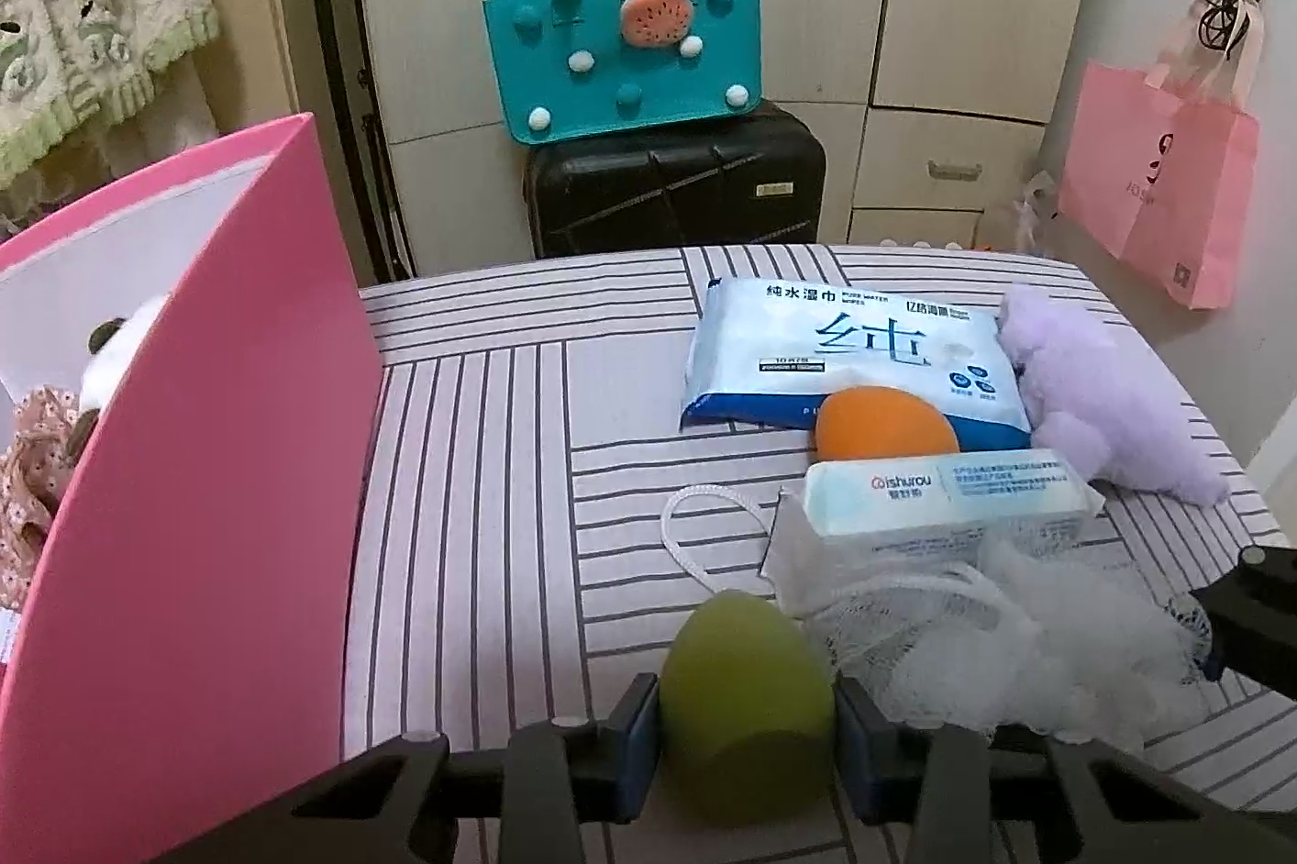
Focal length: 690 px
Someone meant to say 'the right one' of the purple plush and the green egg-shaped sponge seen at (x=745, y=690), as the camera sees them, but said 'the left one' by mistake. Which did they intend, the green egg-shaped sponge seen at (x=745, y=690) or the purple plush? the purple plush
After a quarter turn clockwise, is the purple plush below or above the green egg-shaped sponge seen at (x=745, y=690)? below
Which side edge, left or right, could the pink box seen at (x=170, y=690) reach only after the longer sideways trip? right
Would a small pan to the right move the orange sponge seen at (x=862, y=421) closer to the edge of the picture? no
